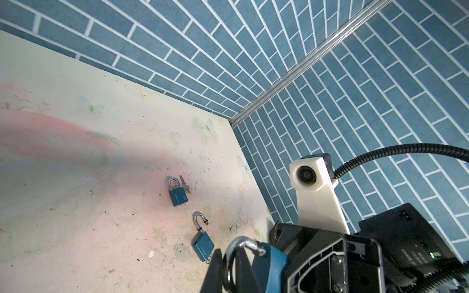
<question>what's the x/y/z offset of the lock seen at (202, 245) from the fingertips in mm? camera axes: x right, y up, z backward</question>
<answer>[-54, -122, -263]</answer>
<question>Work out the vector from the gripper's fingertips to the padlock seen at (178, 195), giving x, y, z in mm along the camera axes x right, y up, z backward.</question>
<answer>[-111, -25, -277]</answer>
